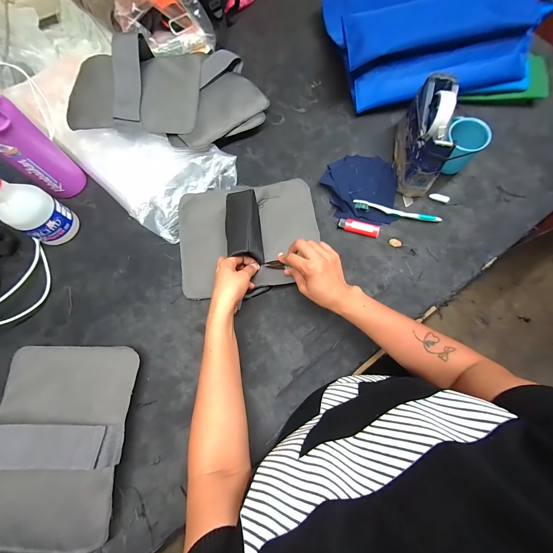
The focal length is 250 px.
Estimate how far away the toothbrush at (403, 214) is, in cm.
51.6
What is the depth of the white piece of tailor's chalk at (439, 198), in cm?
52.8
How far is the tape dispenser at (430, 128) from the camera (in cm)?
50.6
